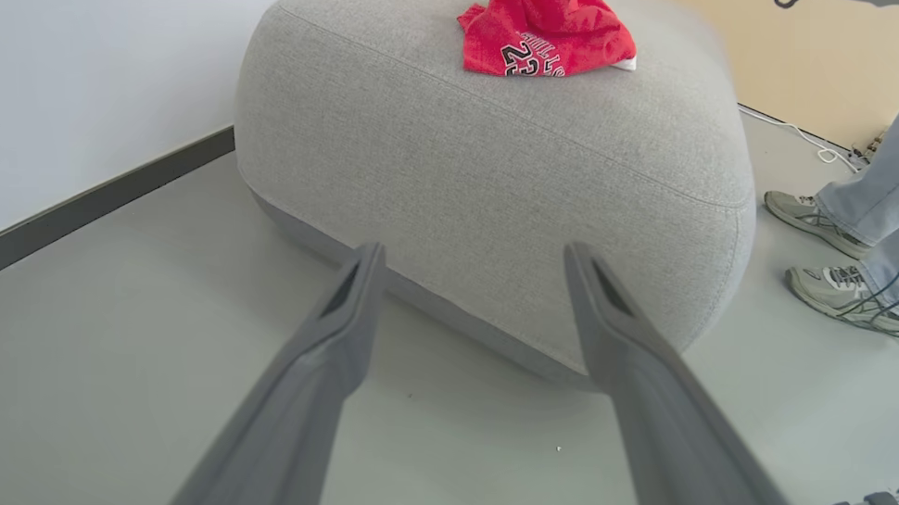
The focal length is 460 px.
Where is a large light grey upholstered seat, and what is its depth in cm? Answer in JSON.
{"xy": [492, 149], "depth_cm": 39.8}
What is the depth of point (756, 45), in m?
1.716
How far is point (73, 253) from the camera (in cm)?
53.2
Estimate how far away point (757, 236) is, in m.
1.037
